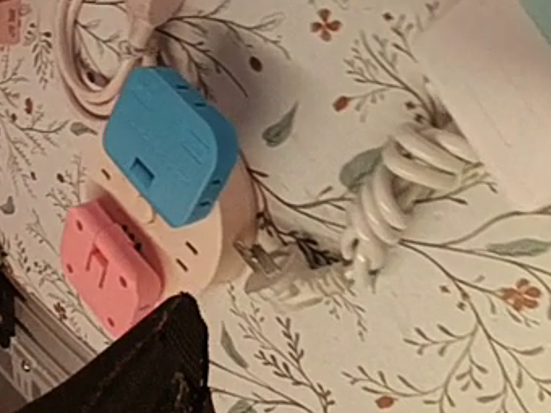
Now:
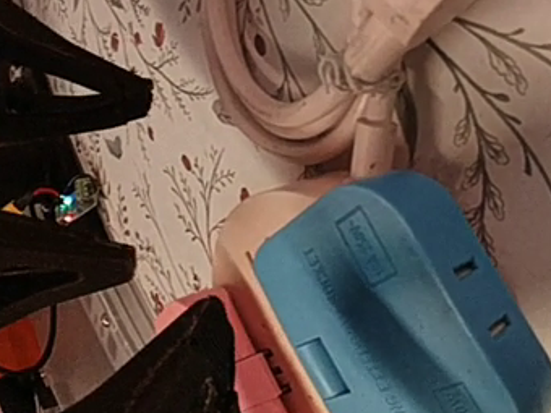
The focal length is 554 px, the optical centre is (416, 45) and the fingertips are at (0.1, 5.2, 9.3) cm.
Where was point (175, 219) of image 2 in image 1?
[60, 225]
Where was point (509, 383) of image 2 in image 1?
[208, 122]
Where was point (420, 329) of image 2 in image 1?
[171, 116]
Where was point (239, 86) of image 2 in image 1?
[83, 99]
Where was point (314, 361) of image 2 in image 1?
[137, 174]
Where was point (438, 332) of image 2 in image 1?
[177, 113]
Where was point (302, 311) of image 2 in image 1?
[126, 146]
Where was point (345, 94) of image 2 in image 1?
[132, 59]
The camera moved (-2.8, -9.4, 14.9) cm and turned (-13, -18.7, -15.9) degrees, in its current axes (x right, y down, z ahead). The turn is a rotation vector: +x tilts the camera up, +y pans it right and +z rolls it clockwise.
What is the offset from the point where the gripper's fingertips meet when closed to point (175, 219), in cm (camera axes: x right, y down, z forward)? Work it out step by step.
Same point in image 1: (60, 225)
Lens distortion: significant, but it mostly cancels in the depth
Without the rotation = (60, 225) rotated by (13, 18.7, 15.9) degrees = (269, 15)
Disparity in y = 15 - 219 = -204 px
Pixels from centre = 15 - 45 = -30 px
Depth = (focal length * move down - pixels from centre * move ahead) / disparity = (554 * (-9.4) - (-30) * 14.9) / (-204) = (-5207.6 - (-447)) / (-204) = -4760.6 / (-204) = 23.3 cm
Right of the camera: about -11.2 cm
Down from the camera: about 8.1 cm
From the fingertips = (right, down, depth) - fingertips = (-11.2, 8.1, 23.3) - (0.1, 5.2, 9.3) = (-11.3, 2.9, 14.0) cm
Between the fingers? no
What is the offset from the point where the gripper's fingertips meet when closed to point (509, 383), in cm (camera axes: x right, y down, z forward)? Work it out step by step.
Same point in image 1: (208, 122)
Lens distortion: too large to triangulate
Depth: about 8.2 cm
Right of the camera: about 1.6 cm
Down from the camera: about 5.8 cm
From the fingertips = (right, down, depth) - fingertips = (1.6, 5.8, 8.2) - (0.1, 5.2, 9.3) = (1.5, 0.6, -1.1) cm
Between the fingers? yes
